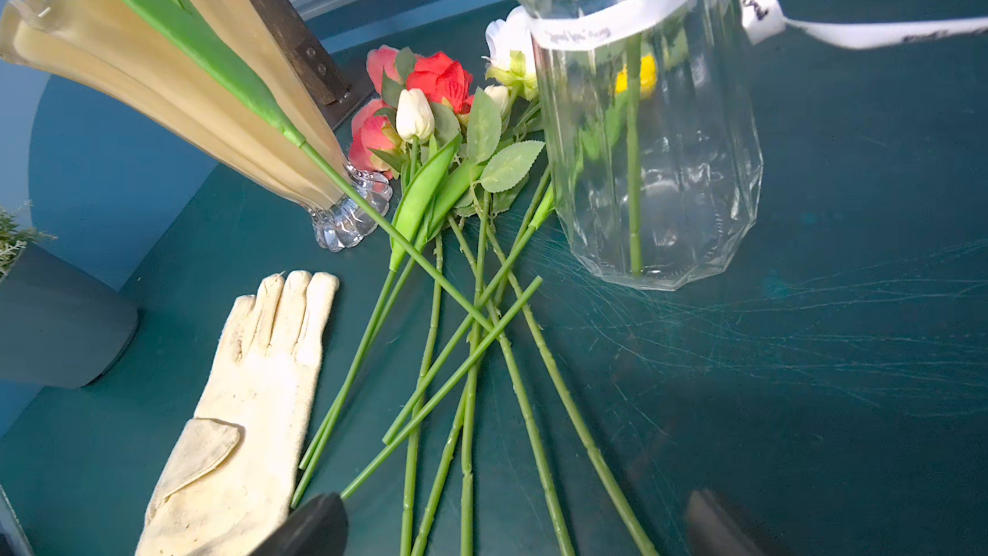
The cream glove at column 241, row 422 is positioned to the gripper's left.
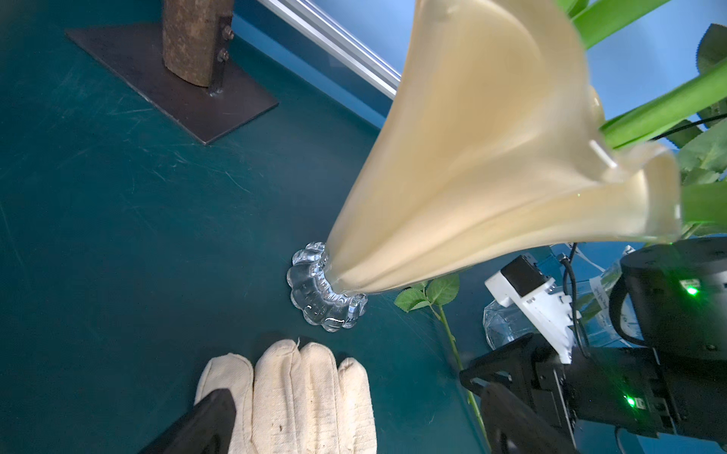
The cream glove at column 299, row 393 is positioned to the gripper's left.
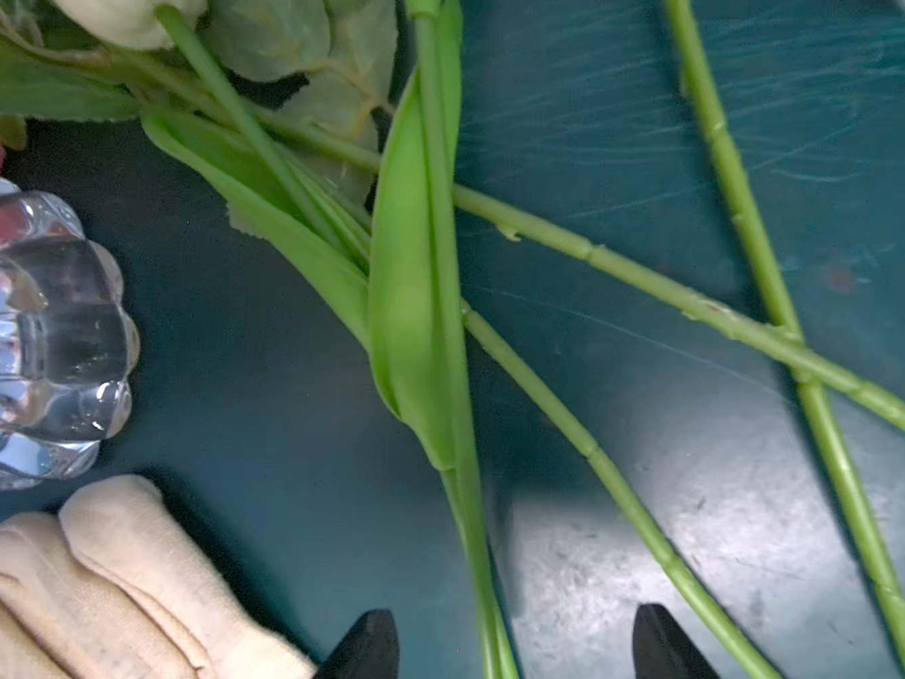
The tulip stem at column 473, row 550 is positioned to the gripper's left.
